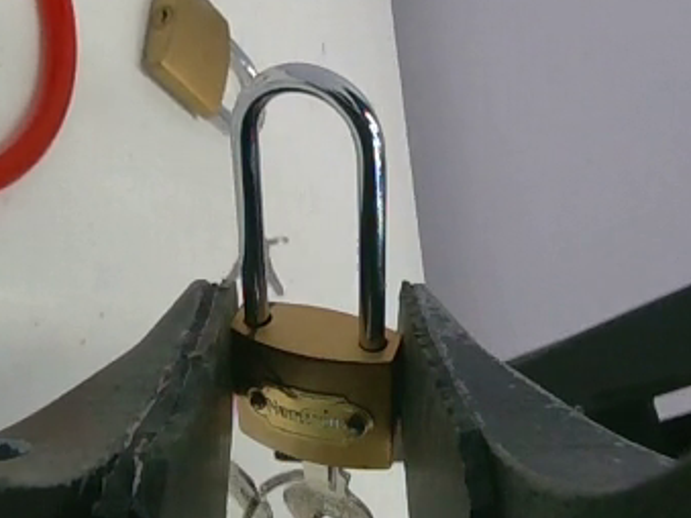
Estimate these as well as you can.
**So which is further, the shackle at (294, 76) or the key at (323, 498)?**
My answer is the key.

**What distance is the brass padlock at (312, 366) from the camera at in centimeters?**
The camera is 13.0 cm from the brass padlock at (312, 366).

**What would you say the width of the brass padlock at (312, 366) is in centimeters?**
About 2.3 cm across.

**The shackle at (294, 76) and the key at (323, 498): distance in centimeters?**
approx 9.3 cm

